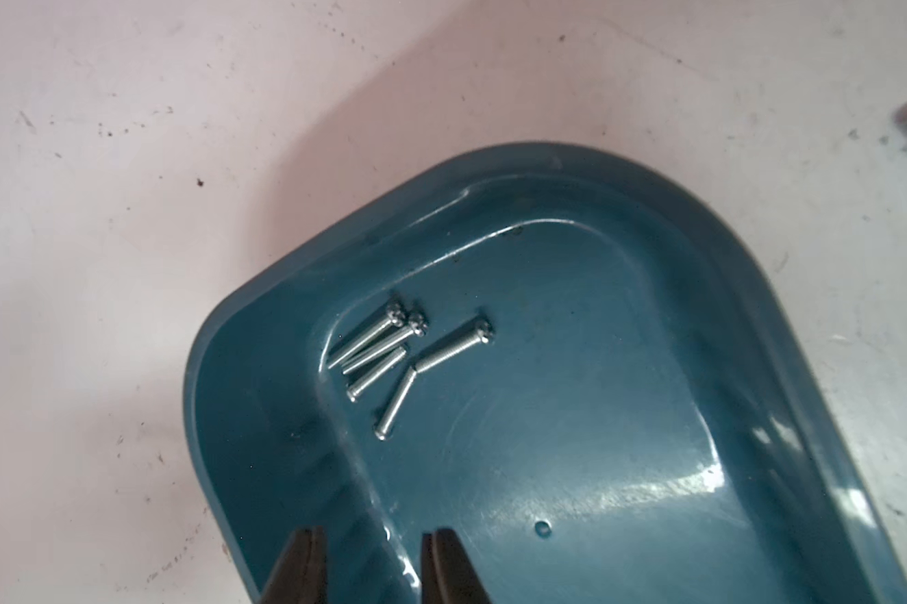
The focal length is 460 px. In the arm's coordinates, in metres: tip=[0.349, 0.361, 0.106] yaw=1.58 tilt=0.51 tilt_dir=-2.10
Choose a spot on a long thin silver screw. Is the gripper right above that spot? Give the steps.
Long thin silver screw: pixel (397, 356)
Going straight down, the gripper lands at: (494, 389)
Gap right in the image: about -0.040 m
Gap up in the image: about 0.006 m
Image right, in the arm's axes = (cos(yaw), sin(yaw)) = (cos(1.58), sin(1.58)) = (-0.009, 1.000)
Image up, in the arm's axes = (-sin(yaw), cos(yaw)) = (-1.000, -0.009)
Move = gap right * image right + gap up * image up = -0.040 * (-0.009, 1.000) + 0.006 * (-1.000, -0.009) = (-0.006, -0.040) m
New position = tip + move = (0.349, 0.361) + (-0.006, -0.040) = (0.343, 0.321) m
Length of the move = sqrt((-0.006)^2 + (-0.040)^2) = 0.040 m
Lined up (within 0.02 m)? 0.040 >= 0.02, so no
